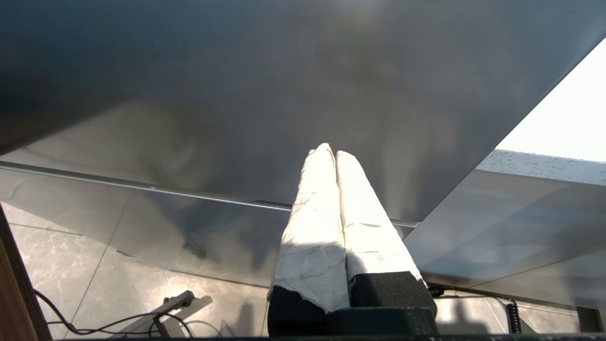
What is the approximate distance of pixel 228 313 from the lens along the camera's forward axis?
0.923 m

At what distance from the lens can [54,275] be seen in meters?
0.954

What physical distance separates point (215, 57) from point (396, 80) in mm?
111

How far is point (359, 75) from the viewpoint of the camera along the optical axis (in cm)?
18.3

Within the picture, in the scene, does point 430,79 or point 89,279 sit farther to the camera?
point 89,279

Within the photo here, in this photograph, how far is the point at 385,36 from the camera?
15.9cm

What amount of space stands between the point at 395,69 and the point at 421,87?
2.1cm

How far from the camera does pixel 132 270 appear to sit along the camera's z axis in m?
0.959

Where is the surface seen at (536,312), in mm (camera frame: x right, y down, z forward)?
(739, 436, 968)

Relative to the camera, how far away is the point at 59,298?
3.064ft

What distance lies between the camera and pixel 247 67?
19.1cm

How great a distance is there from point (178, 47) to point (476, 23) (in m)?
0.165

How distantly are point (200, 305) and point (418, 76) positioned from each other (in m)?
0.948

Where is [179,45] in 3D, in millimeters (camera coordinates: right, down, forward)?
(-76, -79, 187)

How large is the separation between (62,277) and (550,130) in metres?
1.239

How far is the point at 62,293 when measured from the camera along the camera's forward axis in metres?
0.936

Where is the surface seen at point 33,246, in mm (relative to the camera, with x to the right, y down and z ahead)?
(-880, 231, 993)

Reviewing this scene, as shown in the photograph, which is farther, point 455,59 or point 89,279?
point 89,279

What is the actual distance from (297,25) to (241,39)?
0.115 ft

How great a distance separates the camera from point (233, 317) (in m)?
0.919
